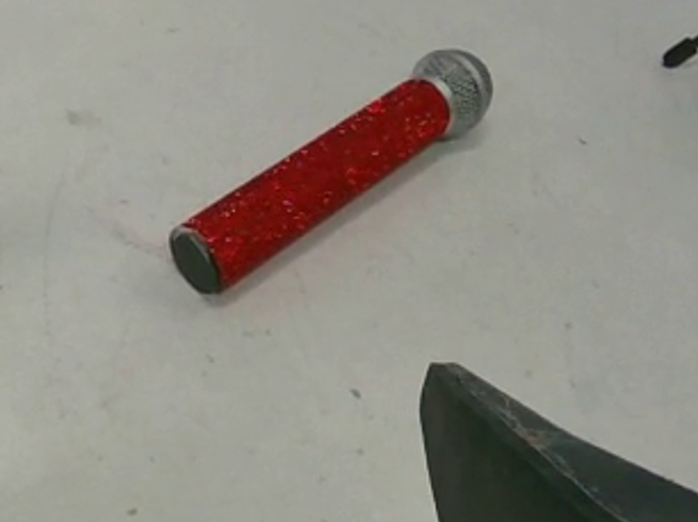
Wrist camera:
Looking through the camera, the red mic at x=327, y=169 is about 477 mm away.
The depth of the surface at x=126, y=365 is 414 mm.
The distance from the red mic at x=327, y=169 to the surface at x=509, y=37 is 237 mm.
The estimated depth of the surface at x=471, y=121 from the camera is 547 mm.
